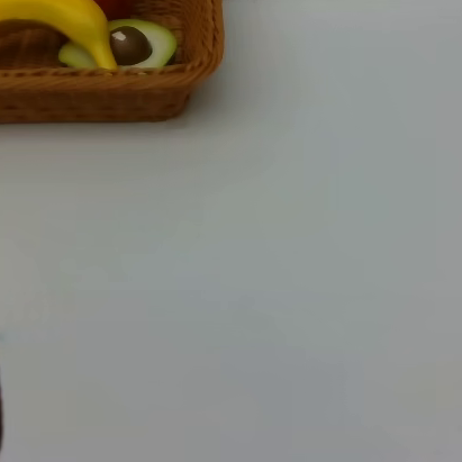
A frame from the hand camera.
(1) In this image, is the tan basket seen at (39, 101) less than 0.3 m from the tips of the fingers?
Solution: no
